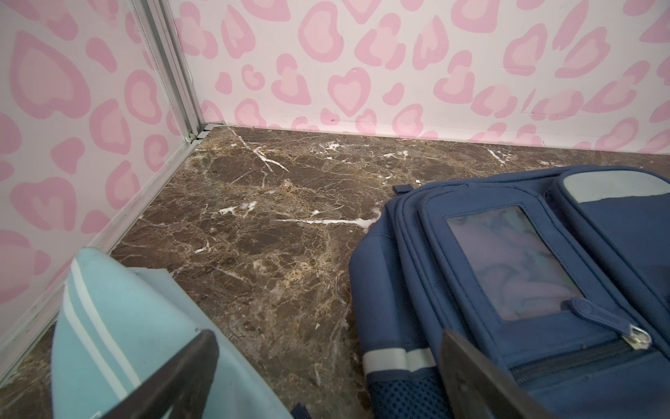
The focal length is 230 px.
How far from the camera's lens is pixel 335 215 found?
0.917 feet

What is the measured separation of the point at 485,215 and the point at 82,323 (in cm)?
29.4

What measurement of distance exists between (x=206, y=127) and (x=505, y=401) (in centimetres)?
51.5

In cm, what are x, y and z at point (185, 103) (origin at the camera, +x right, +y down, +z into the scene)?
(-24.9, -17.5, 41.5)

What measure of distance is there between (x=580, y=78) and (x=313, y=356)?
0.549 meters

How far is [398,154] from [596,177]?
21.6cm

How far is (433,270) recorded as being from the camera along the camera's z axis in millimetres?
169

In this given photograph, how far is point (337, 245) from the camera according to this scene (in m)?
0.249

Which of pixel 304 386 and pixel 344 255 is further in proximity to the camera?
pixel 344 255

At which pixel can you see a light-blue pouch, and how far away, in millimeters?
(119, 318), 130 millimeters

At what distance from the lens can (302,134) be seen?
1.342ft

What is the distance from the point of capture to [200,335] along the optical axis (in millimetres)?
88

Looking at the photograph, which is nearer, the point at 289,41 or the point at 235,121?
the point at 289,41

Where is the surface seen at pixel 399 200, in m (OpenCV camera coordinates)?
(0.068, -0.007, 0.218)

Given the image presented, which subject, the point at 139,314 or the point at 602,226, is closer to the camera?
the point at 139,314

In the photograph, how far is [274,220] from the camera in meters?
0.271

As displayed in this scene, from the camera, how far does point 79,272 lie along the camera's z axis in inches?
5.89

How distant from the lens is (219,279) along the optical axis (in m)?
0.218
